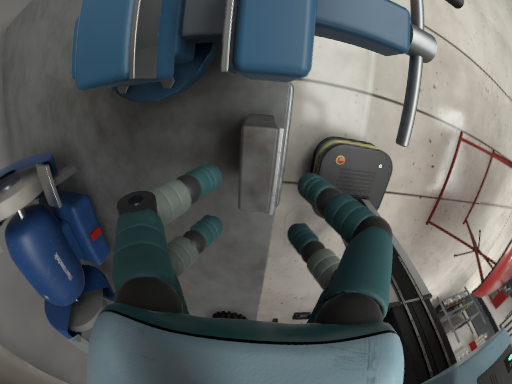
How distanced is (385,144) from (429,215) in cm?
93.7

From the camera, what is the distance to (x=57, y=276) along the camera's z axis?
19.3 cm

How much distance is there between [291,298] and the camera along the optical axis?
6.210ft

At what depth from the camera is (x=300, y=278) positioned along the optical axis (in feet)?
5.63

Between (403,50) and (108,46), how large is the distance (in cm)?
18.2

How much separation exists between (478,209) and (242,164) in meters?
2.83

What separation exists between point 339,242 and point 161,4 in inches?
65.81

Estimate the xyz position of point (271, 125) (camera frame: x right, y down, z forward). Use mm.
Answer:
(12, -52, 153)

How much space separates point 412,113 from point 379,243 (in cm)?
12.6

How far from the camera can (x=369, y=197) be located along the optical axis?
994 mm

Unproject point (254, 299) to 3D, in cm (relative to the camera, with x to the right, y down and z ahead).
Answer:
(-0.3, 23.4, 39.6)

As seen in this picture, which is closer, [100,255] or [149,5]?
[149,5]

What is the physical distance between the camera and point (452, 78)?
2.559 ft

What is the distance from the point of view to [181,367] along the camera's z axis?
0.86 inches

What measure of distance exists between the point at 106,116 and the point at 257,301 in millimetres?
449

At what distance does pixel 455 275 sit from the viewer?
188.9cm

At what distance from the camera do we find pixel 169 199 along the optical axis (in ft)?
0.27

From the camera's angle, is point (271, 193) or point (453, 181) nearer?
point (271, 193)

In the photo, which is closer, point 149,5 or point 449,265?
point 149,5

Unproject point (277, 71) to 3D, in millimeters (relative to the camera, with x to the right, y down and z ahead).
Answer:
(10, -54, 79)

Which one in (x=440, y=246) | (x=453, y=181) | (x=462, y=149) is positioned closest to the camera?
(x=462, y=149)

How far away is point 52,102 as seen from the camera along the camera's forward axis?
19.7cm

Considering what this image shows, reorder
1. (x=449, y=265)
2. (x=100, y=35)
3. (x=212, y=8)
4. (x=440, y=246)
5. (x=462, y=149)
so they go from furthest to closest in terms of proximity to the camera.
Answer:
(x=449, y=265), (x=440, y=246), (x=462, y=149), (x=212, y=8), (x=100, y=35)
